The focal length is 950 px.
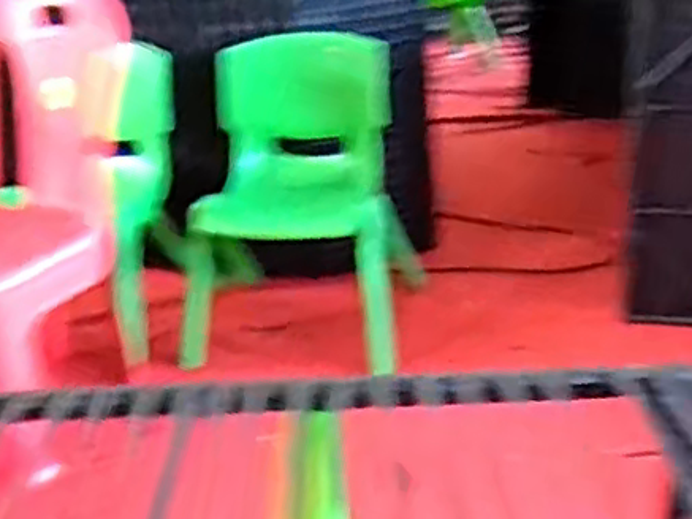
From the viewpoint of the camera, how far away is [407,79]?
174.1 cm

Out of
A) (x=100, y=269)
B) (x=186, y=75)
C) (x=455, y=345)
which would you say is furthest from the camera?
(x=186, y=75)

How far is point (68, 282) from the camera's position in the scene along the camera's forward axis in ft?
4.630

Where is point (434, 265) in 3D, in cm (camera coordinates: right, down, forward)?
(18.0, 1.1, 193.2)

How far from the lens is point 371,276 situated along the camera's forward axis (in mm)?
1592

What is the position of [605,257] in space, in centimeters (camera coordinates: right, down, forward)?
(53.8, -0.5, 197.9)

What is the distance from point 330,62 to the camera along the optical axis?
1690 millimetres

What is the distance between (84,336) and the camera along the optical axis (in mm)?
1759

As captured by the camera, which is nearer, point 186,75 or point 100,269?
point 100,269

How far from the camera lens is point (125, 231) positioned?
5.274 ft

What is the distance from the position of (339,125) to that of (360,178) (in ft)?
0.330

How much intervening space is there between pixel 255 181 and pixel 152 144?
8.41 inches

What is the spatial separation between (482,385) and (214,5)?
1.387 m

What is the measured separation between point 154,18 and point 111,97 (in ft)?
1.412

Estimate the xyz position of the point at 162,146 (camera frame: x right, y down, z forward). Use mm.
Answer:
(-348, -215, 1799)

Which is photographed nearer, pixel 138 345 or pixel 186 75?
pixel 138 345

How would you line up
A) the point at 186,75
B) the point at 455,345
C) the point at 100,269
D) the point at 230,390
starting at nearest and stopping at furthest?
the point at 230,390, the point at 100,269, the point at 455,345, the point at 186,75

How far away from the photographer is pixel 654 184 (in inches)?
62.23

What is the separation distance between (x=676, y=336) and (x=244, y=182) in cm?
82.0

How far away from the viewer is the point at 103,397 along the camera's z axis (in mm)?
618

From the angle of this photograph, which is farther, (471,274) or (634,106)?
(471,274)

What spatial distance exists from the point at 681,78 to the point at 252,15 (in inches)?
31.79

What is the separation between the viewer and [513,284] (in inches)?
76.08
